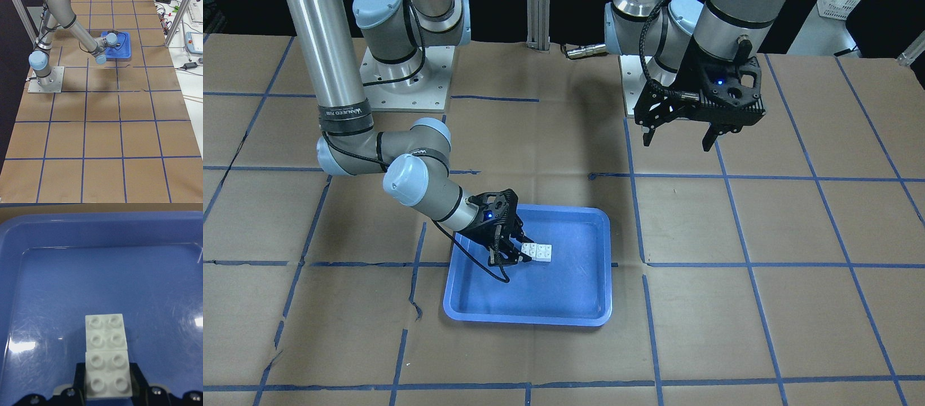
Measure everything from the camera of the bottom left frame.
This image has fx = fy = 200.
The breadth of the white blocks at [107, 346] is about 3.2 cm.
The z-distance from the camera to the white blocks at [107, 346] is 15.3 cm.
